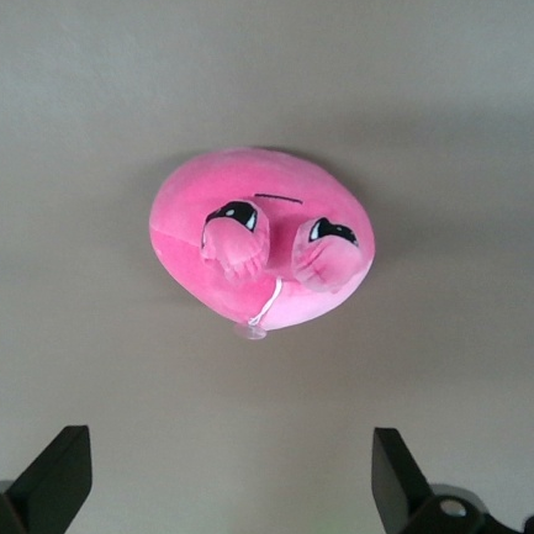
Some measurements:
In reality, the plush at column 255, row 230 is 169 mm wide.
